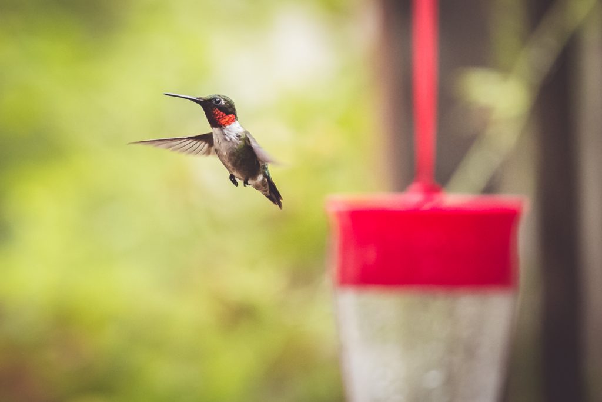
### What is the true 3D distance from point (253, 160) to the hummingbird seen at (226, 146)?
1.7 centimeters

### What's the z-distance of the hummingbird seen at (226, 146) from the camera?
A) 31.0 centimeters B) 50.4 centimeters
B

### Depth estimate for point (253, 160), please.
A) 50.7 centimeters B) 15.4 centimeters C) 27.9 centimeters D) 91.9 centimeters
A

